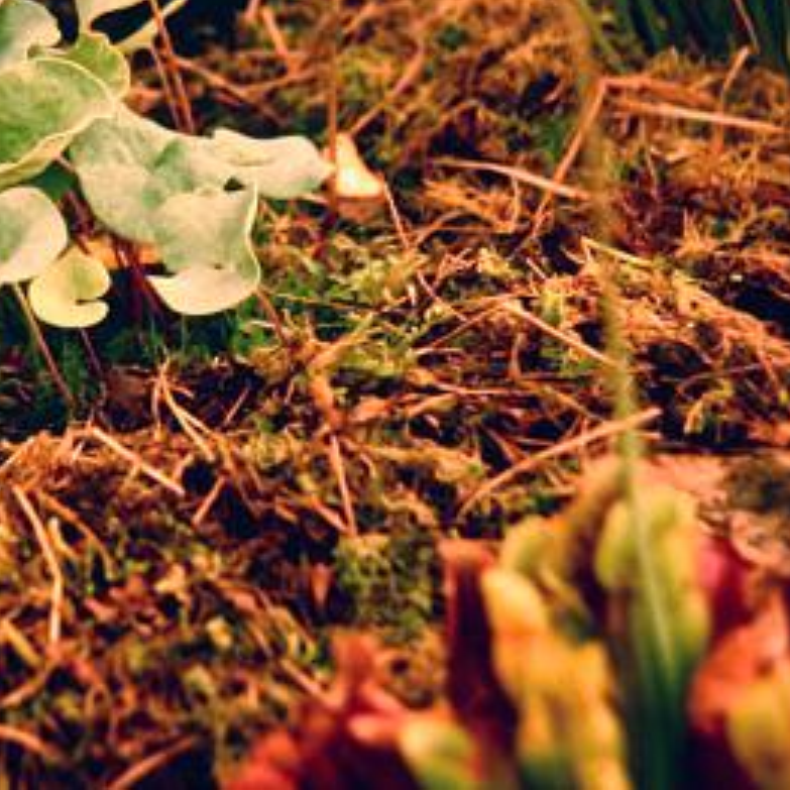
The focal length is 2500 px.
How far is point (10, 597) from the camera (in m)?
0.589
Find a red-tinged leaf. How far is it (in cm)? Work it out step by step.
Position in the image: (473, 646)
Edge pixels: (455, 543), (488, 743)
Size in pixels = √((488 − 455)² + (743 − 543)²) = 203 px
True size ≈ 4.1 cm
Depth = focal length × true size ÷ size in pixels = 2500 × 4.1 ÷ 203 = 50.5 cm
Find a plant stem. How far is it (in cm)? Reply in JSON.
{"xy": [582, 71], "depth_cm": 50.3}
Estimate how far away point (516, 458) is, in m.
0.613
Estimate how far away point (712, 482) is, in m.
0.595
